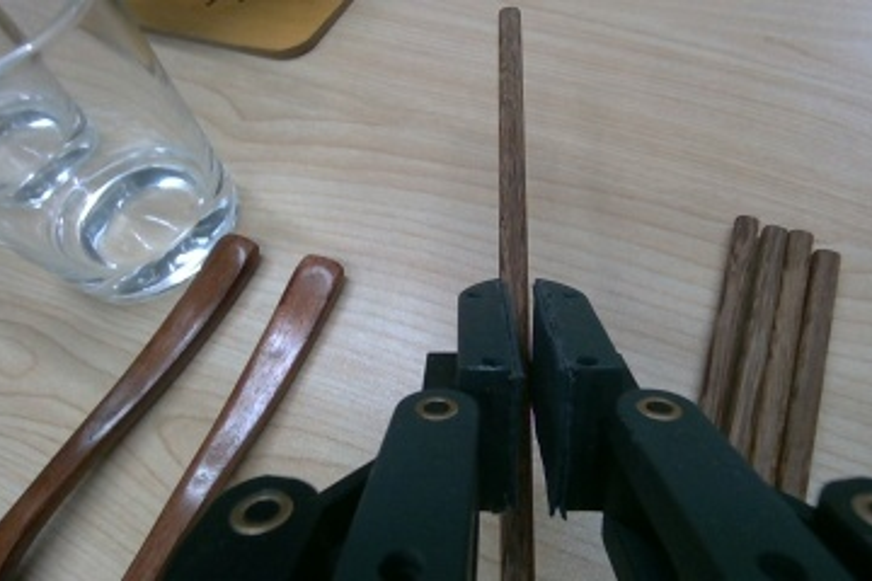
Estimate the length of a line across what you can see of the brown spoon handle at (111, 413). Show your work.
Actual size ≈ 1.1 cm
Edge pixels: (99, 403), (129, 427)
Size in the image = sqrt((129 - 99)^2 + (427 - 403)^2) = 38 px
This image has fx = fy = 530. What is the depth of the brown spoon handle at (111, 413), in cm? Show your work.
Distance from the camera = focal length * actual size / size in the image = 530 * 1.1 / 38 = 15.3 cm
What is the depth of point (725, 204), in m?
0.17
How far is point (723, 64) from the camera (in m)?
0.21
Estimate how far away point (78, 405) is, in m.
0.16
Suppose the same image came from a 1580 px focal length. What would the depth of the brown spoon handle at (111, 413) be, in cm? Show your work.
Distance from the camera = focal length * actual size / size in the image = 1580 * 1.1 / 38 = 45.7 cm
